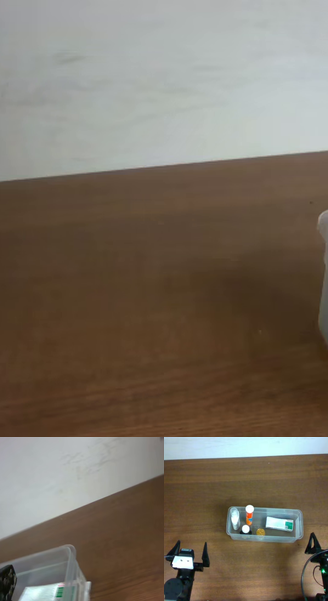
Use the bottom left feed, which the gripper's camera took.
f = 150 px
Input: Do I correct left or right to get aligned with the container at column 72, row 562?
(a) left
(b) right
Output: a
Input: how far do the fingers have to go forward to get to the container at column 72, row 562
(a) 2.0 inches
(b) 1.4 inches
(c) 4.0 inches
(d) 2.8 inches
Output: c
